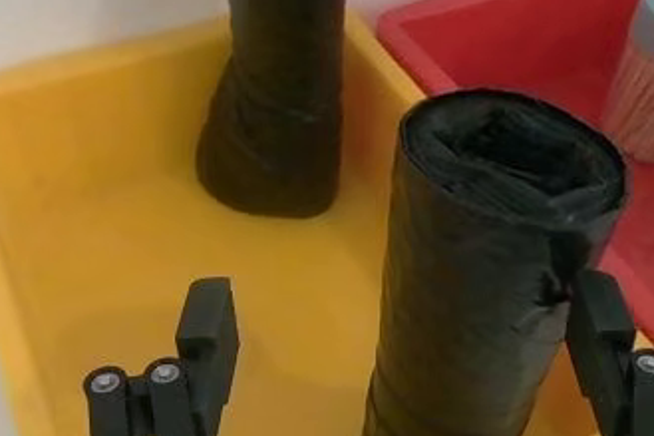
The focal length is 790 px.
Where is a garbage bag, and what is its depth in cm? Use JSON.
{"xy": [267, 158], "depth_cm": 33.8}
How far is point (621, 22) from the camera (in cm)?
45.1
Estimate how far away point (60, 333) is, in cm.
31.2
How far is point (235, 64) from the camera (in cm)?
32.0
